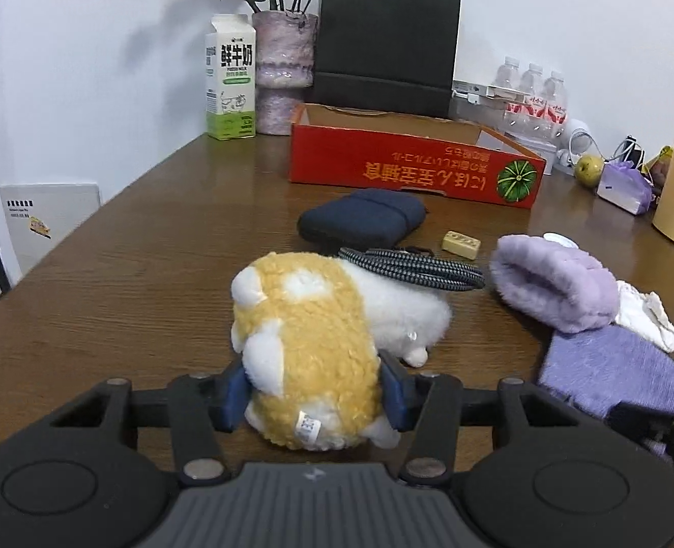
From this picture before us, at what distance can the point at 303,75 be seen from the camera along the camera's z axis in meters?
0.615

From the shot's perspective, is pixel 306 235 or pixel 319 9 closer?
pixel 306 235

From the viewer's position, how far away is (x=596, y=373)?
0.628ft

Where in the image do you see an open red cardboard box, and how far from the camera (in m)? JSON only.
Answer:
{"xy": [415, 170], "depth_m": 0.430}

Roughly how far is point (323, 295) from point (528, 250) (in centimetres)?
16.8

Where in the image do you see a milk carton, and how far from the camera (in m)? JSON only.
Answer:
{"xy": [230, 79], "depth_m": 0.569}

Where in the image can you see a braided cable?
(415, 267)

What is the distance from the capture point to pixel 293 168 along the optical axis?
425mm

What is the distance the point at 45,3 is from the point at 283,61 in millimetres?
712

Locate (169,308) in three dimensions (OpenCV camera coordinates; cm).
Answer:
(-10.7, 2.3, 22.5)

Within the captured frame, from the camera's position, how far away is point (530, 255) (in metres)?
0.235

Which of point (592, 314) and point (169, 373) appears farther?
point (592, 314)

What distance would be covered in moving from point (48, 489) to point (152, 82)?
2.910ft

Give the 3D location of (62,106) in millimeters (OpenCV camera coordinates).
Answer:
(-694, -425, 708)

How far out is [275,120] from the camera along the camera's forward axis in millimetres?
656

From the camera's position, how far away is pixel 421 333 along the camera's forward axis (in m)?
0.182

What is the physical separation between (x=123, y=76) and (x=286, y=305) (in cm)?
86.0

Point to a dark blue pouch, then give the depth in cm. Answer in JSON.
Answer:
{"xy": [364, 221], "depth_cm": 29.3}

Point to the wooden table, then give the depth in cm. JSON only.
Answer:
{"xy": [140, 257], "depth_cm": 27.3}

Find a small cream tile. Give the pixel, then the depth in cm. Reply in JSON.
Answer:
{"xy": [462, 245], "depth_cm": 31.4}

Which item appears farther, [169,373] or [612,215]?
[612,215]

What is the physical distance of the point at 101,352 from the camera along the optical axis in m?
0.183

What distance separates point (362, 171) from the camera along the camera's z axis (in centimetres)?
42.9
